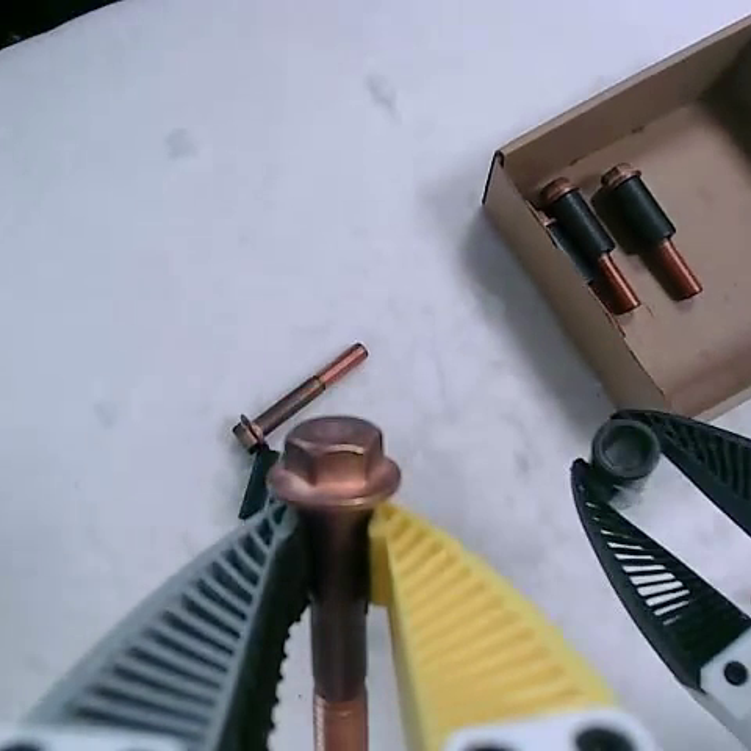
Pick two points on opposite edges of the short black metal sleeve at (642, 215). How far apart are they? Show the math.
Physical span ≈ 3.5 cm
Opposite edges: (620, 183), (660, 241)
Span in pixels = sqrt((660 - 620)^2 + (241 - 183)^2) = 70 px
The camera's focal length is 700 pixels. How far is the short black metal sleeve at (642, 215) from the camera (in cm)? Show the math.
Distance from the camera = focal length * physical span / span in pixels = 700 * 3.5 / 70 = 35.0 cm
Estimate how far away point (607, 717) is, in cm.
7.6
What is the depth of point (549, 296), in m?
0.342
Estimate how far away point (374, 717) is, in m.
0.306
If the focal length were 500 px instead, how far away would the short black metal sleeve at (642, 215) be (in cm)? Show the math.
Distance from the camera = focal length * physical span / span in pixels = 500 * 3.5 / 70 = 25.0 cm
